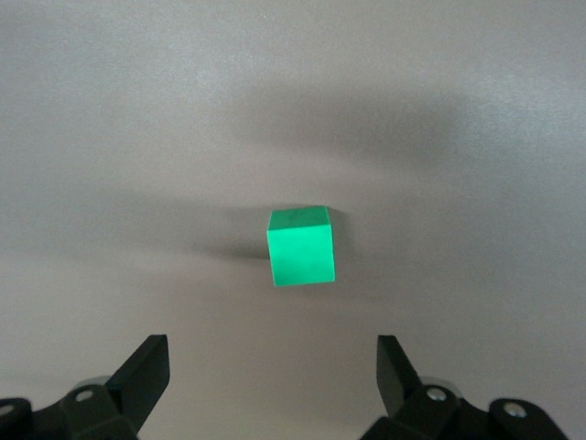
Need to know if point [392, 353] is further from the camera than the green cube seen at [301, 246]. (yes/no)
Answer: No.
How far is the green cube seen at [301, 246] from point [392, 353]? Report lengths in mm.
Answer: Approximately 76 mm.
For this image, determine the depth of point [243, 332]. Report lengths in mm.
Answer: Approximately 257 mm.
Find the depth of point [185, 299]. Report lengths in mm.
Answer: Approximately 249 mm.
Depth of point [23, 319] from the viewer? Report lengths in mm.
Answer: Approximately 258 mm.
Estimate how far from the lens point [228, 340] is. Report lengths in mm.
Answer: Approximately 260 mm.
